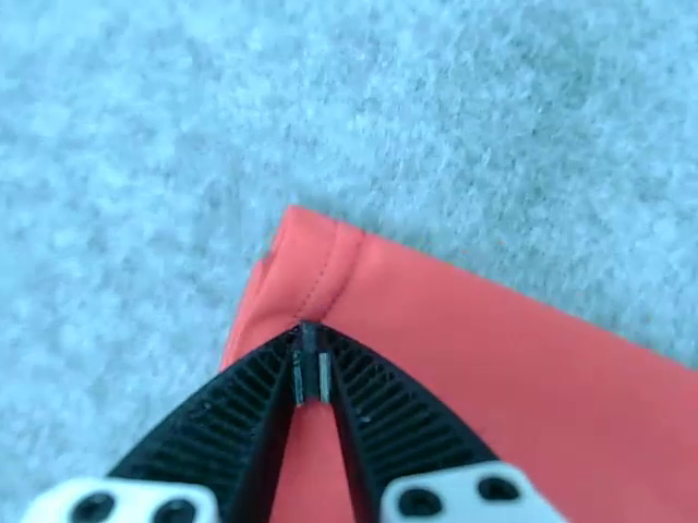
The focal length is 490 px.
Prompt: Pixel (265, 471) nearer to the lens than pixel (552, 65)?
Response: Yep

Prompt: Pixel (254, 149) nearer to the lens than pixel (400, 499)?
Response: Nope

